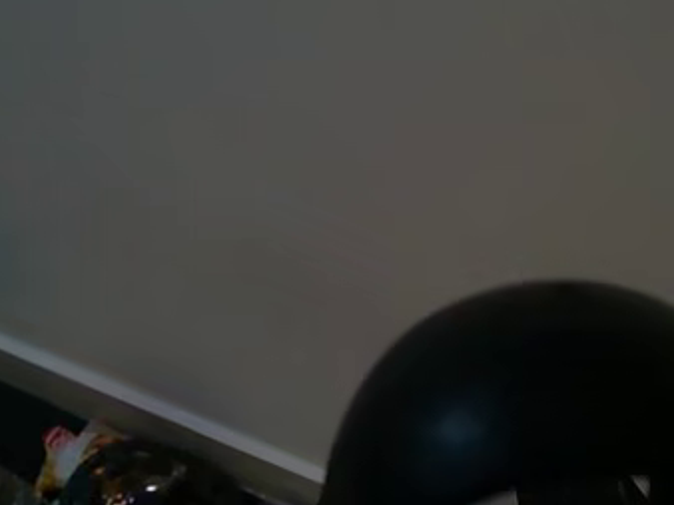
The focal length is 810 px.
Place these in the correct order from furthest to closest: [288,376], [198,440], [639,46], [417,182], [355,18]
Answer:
[198,440]
[288,376]
[417,182]
[355,18]
[639,46]

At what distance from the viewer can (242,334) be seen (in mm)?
535

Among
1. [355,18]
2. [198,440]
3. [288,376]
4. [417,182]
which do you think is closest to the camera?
[355,18]

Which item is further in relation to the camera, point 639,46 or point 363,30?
point 363,30

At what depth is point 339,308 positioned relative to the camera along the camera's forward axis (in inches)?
18.50

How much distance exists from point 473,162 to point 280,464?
326mm

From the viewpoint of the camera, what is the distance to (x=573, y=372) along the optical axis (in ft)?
0.209

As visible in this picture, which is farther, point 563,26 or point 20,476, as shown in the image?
point 20,476

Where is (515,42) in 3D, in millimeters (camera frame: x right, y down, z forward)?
(71, -83, 319)

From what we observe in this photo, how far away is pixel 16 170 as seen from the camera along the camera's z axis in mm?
534

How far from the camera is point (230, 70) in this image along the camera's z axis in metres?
0.398

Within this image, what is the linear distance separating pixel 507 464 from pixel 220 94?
36.8 centimetres

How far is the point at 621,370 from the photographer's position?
0.214ft

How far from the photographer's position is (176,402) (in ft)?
2.078

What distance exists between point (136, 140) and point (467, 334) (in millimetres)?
411

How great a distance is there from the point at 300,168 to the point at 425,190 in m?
0.069

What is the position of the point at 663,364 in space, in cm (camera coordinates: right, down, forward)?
(2.9, 1.0, 7.0)

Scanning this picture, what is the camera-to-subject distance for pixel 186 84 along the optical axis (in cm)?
41.7

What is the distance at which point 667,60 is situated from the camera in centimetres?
29.6

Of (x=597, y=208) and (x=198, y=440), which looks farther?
(x=198, y=440)

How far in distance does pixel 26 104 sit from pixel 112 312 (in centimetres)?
17.1

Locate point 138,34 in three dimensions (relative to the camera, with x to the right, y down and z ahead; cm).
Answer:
(-9.9, -10.8, 41.0)

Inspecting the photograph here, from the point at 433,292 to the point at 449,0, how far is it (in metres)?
0.161
